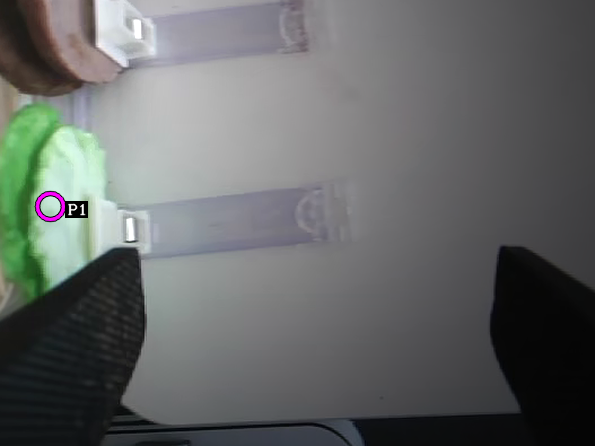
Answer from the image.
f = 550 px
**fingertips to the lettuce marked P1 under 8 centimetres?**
No

